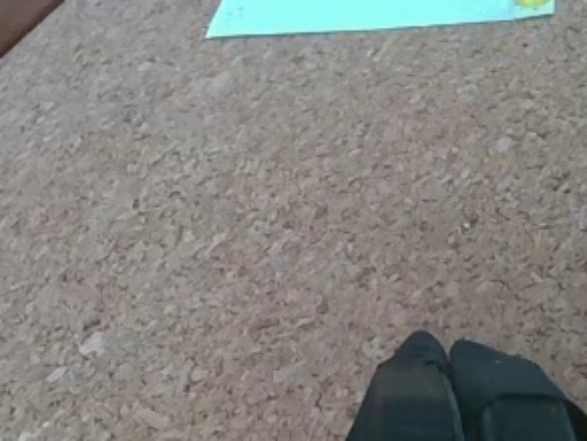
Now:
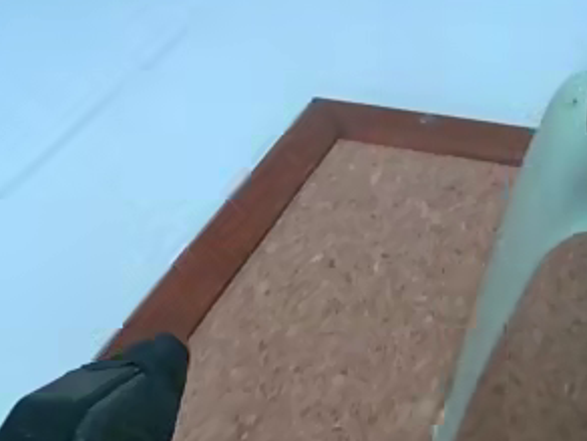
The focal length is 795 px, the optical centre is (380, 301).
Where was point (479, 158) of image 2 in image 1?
out of view
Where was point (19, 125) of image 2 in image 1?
out of view
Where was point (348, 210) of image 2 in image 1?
out of view
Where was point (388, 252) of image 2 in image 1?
out of view
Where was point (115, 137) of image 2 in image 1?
out of view
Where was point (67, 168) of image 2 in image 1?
out of view
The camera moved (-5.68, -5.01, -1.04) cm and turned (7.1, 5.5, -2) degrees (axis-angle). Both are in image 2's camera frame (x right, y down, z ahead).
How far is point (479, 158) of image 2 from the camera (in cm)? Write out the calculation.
Same point in image 1: out of view, so can't triangulate
Depth by eye ≈ 24.1 cm
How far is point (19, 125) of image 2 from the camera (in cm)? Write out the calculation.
Same point in image 1: out of view, so can't triangulate
Depth by eye ≈ 30.3 cm
